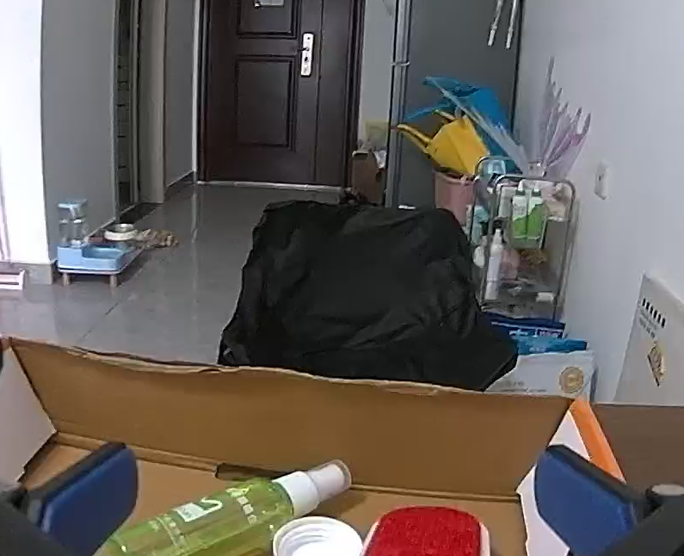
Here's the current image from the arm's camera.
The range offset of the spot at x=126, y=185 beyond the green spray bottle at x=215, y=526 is 10.8 ft.
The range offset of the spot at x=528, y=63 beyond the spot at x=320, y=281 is 3.6 ft.
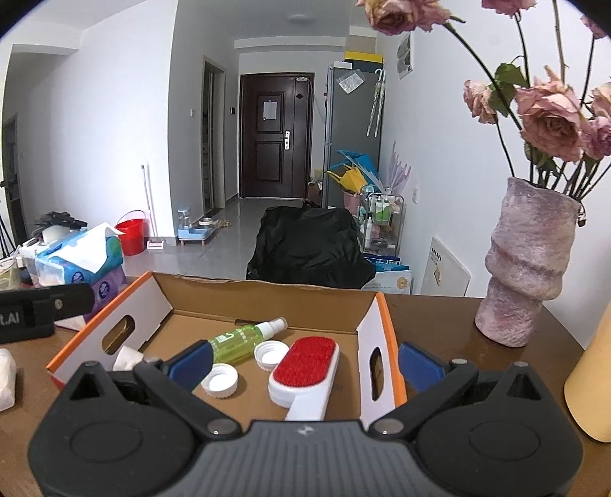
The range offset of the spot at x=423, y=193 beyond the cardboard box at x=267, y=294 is 3.6 ft.
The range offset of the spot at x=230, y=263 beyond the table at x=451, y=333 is 6.5 ft.
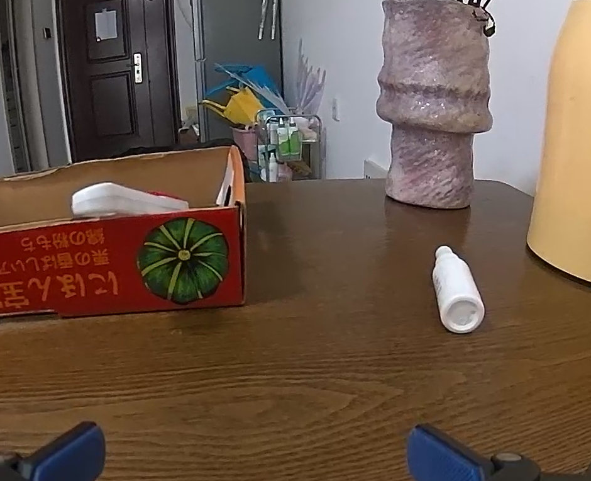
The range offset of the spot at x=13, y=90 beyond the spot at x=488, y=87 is 8.8 ft.
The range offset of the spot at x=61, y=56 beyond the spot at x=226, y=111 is 4.5 ft.
